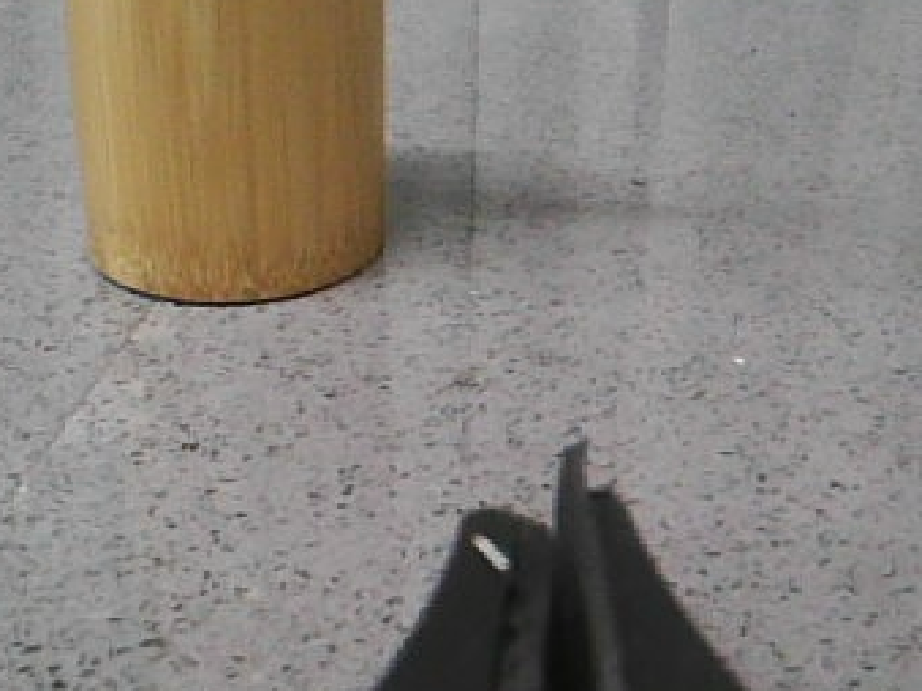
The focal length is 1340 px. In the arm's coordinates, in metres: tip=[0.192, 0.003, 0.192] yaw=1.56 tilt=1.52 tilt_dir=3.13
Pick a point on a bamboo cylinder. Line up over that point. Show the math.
Bamboo cylinder: at (218, 14)
Spot straight below the gripper: below the picture
Error right in the picture ≈ -0.074 m
Error up in the picture ≈ 0.213 m
Picture right, in the arm's axes = (cos(yaw), sin(yaw)) = (cos(1.56), sin(1.56)) = (0.011, 1.000)
Picture up, in the arm's axes = (-sin(yaw), cos(yaw)) = (-1.000, 0.011)
Move = error right · picture right + error up · picture up = -0.074 · (0.011, 1.000) + 0.213 · (-1.000, 0.011) = (-0.214, -0.072) m
Goal = tip + move = (0.192, 0.003) + (-0.214, -0.072) = (-0.022, -0.069) m
Distance to move = √((-0.214)² + (-0.072)²) = 0.226 m
Lined up already (within 0.02 m)? 0.226 ≥ 0.02, so no
